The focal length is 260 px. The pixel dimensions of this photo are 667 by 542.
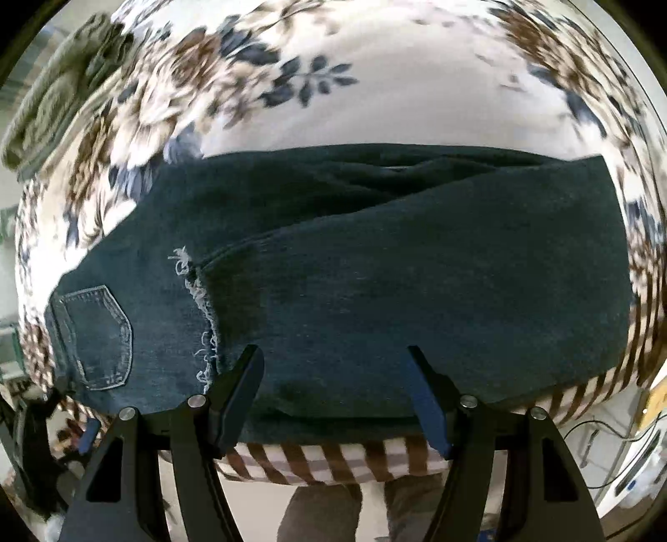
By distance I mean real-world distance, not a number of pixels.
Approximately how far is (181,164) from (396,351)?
25.6cm

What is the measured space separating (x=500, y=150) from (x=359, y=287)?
159 mm

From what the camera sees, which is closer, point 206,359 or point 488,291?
point 488,291

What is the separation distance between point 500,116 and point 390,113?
0.100 metres

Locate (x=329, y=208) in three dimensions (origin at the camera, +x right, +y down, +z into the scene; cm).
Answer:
(-0.1, -5.1, 17.3)

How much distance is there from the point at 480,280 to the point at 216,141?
0.249 meters

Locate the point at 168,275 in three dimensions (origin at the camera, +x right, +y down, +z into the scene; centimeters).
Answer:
(-14.5, -0.5, 19.3)

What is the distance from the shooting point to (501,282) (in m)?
0.130

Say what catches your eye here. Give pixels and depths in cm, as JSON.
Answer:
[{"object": "dark jeans", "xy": [375, 271], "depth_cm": 15.0}, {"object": "floral-and-striped bedspread", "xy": [375, 91], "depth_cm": 16.9}]

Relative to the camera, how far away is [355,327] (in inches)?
5.96

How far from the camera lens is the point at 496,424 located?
61 millimetres

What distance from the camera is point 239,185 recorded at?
0.182 meters

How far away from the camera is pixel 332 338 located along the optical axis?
0.154 m

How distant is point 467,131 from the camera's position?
0.510 feet

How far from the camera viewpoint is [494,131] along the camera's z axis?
0.150 m

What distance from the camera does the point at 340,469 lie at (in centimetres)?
18.0

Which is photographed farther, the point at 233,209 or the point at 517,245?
the point at 233,209
